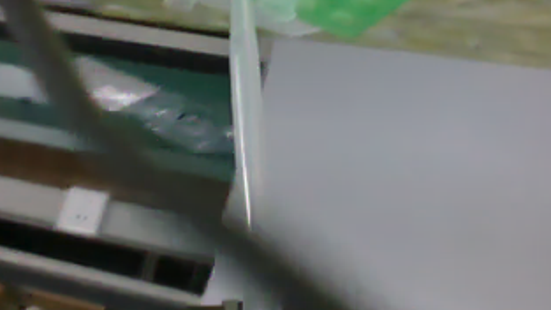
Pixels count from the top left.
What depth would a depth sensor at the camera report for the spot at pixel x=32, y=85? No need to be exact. 1392 mm
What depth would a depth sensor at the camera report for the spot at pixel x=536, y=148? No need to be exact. 760 mm
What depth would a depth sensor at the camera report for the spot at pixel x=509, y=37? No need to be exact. 587 mm
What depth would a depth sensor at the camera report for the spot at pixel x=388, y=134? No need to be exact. 792 mm
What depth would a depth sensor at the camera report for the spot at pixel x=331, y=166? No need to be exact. 794 mm
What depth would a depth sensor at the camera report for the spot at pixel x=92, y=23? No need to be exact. 1175 mm
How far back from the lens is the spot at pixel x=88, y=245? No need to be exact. 1854 mm
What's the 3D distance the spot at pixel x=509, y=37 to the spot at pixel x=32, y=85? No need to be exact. 1004 mm
